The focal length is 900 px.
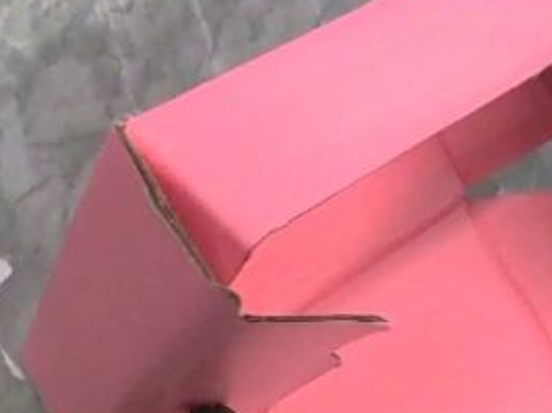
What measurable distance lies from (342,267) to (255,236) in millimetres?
115

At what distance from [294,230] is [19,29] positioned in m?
0.076

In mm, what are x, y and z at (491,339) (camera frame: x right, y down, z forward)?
(52, 34, 234)

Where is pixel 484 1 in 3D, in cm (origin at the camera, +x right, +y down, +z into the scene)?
(3.0, -3.0, 14.6)

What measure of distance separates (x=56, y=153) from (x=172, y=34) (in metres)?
0.043

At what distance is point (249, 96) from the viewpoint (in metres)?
0.120

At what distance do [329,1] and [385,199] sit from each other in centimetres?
5.3

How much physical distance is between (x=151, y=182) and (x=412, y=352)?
0.413ft

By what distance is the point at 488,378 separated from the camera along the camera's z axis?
0.753ft

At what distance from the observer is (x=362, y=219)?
223mm

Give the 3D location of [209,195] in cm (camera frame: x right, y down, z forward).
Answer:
(-0.8, -0.1, 10.9)

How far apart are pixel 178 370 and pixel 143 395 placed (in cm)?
1.0

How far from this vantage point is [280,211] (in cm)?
11.0

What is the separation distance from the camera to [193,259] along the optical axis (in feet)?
0.356

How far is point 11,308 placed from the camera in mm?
172

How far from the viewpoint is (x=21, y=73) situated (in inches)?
7.43

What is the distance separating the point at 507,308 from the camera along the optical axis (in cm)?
23.9

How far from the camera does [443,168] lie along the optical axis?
24.0 cm
